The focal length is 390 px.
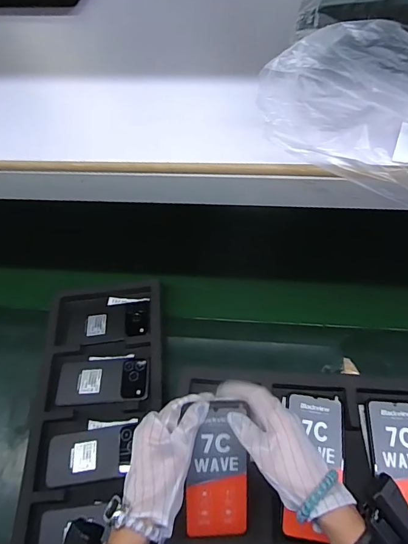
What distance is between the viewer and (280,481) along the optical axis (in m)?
0.40

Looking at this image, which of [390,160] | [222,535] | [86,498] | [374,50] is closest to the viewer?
[374,50]

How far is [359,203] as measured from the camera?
516 mm

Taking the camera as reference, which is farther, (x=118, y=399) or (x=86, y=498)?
(x=118, y=399)

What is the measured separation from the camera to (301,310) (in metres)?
0.89

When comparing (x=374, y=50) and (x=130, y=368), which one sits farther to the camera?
(x=130, y=368)

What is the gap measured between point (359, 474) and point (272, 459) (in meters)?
0.18

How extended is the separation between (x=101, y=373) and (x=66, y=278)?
0.24 metres

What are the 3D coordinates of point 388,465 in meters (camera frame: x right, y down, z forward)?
(0.237, 0.244, 0.511)

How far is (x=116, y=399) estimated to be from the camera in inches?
28.19

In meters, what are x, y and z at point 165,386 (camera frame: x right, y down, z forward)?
(-0.065, 0.196, 0.712)

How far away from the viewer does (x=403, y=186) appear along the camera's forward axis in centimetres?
37.4

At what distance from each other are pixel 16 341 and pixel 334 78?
0.77 metres

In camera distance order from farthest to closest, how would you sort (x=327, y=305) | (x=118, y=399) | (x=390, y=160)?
(x=327, y=305) → (x=118, y=399) → (x=390, y=160)

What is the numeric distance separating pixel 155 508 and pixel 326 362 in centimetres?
42.4

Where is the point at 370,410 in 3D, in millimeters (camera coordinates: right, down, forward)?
(231, 186, 546)

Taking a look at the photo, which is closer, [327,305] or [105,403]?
[105,403]

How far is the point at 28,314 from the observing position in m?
0.86

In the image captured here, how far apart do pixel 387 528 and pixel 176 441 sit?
21.7 centimetres

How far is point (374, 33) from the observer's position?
0.38 meters

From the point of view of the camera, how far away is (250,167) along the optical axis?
0.44m

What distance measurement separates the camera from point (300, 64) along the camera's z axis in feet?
1.17

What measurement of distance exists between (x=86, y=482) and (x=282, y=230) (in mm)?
611
